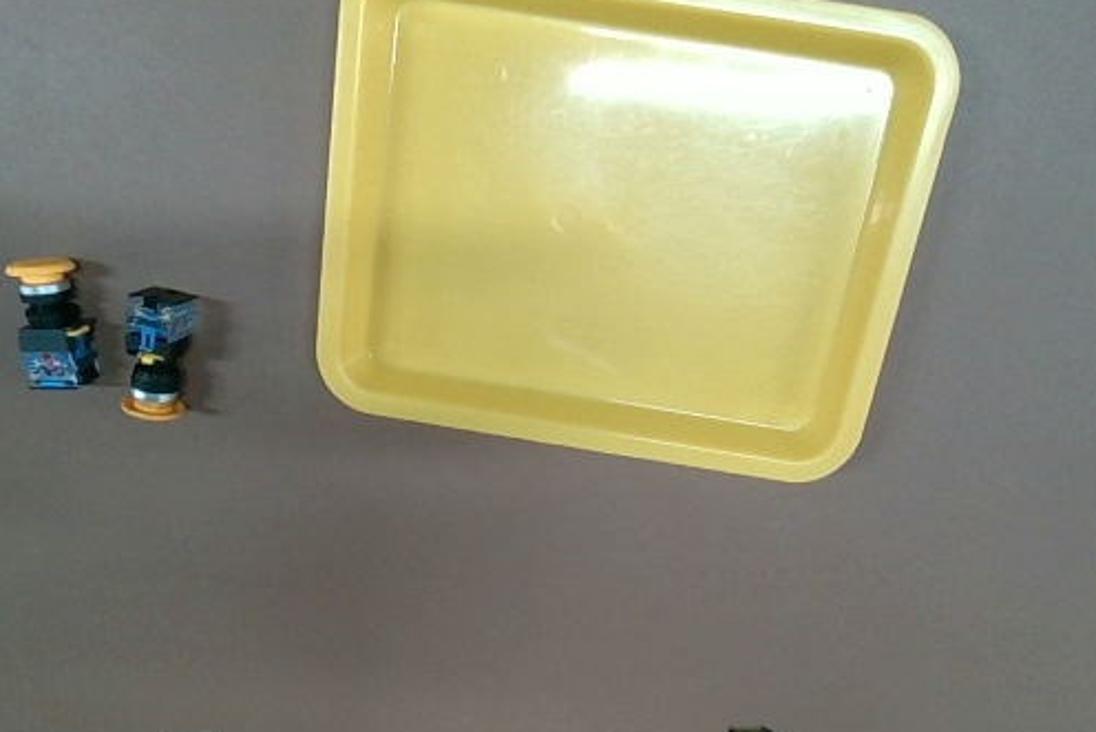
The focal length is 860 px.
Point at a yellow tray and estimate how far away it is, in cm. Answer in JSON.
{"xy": [628, 195], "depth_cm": 50.2}
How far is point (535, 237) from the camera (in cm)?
51.5
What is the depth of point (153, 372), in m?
0.531
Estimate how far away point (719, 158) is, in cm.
49.1
